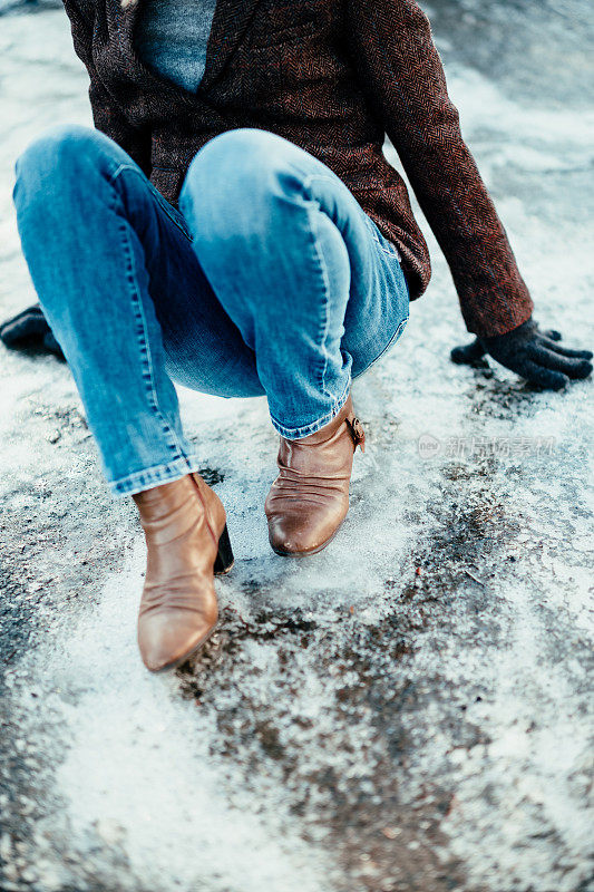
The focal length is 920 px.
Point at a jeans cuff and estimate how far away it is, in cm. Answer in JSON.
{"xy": [153, 476], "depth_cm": 98.5}
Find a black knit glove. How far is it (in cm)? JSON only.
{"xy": [531, 356], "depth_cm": 134.5}
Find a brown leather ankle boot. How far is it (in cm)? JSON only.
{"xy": [179, 568], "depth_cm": 101.0}
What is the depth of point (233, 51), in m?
1.074
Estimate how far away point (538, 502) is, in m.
1.235
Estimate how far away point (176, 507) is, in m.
1.010
